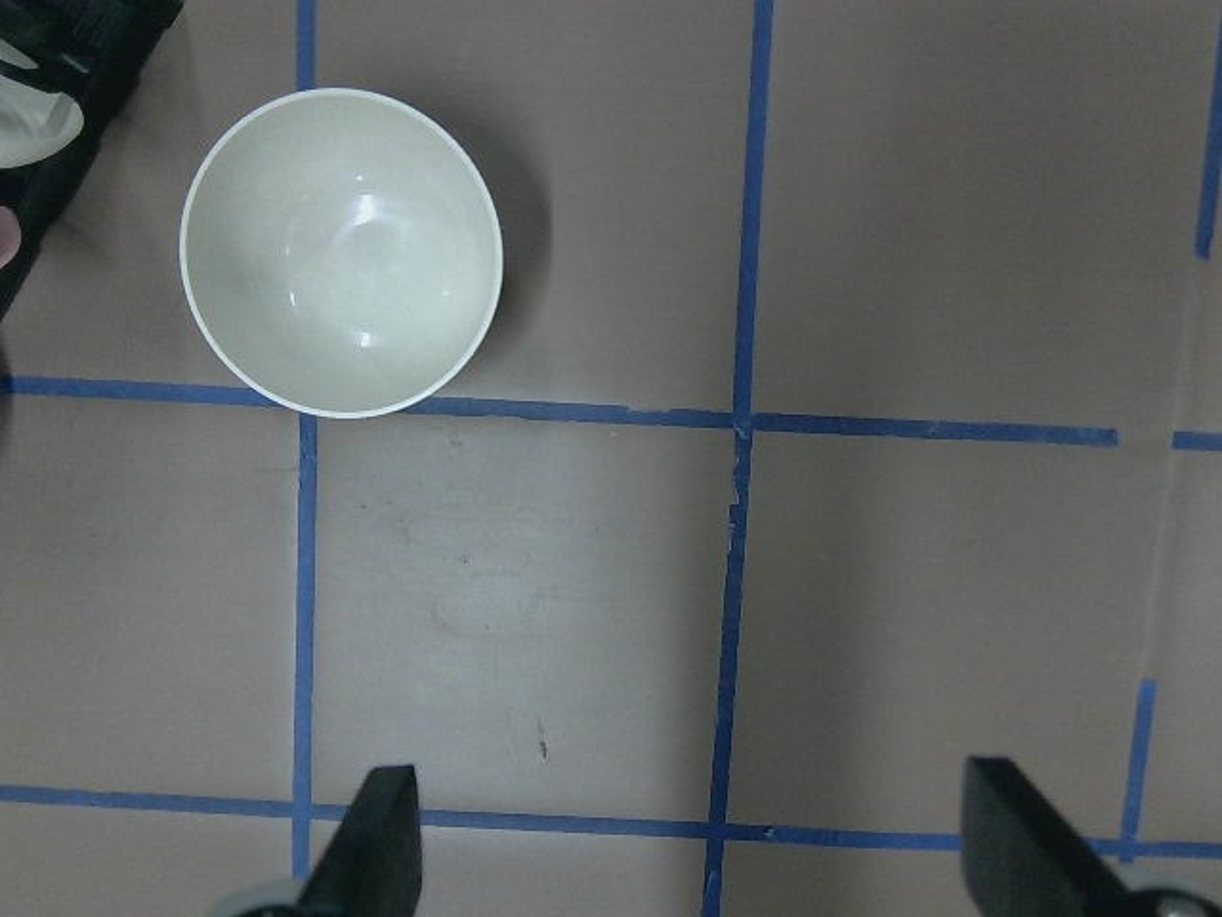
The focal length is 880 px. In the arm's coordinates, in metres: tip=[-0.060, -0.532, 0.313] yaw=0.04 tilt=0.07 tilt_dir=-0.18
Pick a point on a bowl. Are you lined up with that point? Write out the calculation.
Bowl: pixel (340, 256)
Going straight down, the gripper lands at: (600, 496)
Gap right in the image ≈ -0.132 m
Gap up in the image ≈ 0.128 m
Image right, in the arm's axes = (cos(yaw), sin(yaw)) = (cos(0.04), sin(0.04)) = (0.999, 0.040)
Image up, in the arm's axes = (-sin(yaw), cos(yaw)) = (-0.040, 0.999)
Move = gap right * image right + gap up * image up = -0.132 * (0.999, 0.040) + 0.128 * (-0.040, 0.999) = (-0.137, 0.123) m
Goal = tip + move = (-0.060, -0.532) + (-0.137, 0.123) = (-0.197, -0.409) m
Length of the move = sqrt((-0.137)^2 + 0.123^2) = 0.184 m
Lined up (within 0.02 m)? 0.184 >= 0.02, so no
